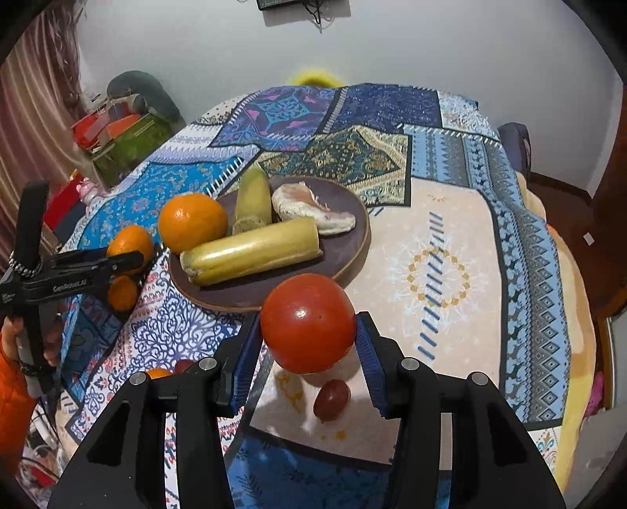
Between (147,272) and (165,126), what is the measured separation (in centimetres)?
153.1

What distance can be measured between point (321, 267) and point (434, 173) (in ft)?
0.709

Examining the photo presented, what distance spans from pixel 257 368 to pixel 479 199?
0.269 metres

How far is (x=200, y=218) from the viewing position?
0.189m

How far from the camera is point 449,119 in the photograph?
31.1 cm

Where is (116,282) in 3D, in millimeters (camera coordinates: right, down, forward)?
(-196, 23, 193)

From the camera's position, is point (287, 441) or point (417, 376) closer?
point (417, 376)

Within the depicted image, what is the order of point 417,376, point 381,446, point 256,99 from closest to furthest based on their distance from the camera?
point 417,376, point 381,446, point 256,99

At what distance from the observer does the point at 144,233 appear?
0.746 ft

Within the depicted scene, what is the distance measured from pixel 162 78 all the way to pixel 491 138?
5.543ft

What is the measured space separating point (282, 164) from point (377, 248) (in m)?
0.217

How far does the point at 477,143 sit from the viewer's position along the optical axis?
276 mm

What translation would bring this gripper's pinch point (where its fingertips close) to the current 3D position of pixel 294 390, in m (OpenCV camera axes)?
(-0.009, 0.049, 0.014)

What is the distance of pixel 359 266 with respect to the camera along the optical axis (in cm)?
19.2

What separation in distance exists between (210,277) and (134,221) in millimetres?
225

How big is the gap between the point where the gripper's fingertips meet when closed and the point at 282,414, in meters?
0.066

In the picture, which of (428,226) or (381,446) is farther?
(428,226)

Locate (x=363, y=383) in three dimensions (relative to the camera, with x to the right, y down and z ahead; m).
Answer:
(0.037, 0.080, 0.140)

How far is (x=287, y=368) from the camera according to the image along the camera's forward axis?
4.38 inches

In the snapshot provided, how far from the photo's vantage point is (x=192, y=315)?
19.0 cm

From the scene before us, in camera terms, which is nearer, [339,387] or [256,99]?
[339,387]

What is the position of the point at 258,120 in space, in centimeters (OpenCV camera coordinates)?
(-9.0, -26.4, 40.0)

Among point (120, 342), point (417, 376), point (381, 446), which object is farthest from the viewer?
point (120, 342)

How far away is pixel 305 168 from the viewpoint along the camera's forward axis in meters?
0.311

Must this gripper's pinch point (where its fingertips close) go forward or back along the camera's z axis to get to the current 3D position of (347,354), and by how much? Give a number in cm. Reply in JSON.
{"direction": "forward", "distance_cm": 2.4}

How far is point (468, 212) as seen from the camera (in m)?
0.200

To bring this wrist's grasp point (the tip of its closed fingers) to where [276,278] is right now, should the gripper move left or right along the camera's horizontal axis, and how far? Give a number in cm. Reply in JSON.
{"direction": "left", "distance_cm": 2.4}
